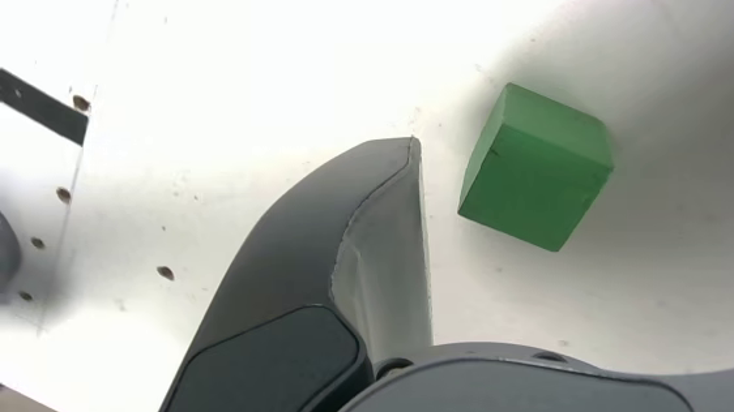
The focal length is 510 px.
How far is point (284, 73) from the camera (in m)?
0.212
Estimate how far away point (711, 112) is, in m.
0.188
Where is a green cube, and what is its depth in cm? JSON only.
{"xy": [534, 167], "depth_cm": 16.8}
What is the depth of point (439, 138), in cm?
21.5
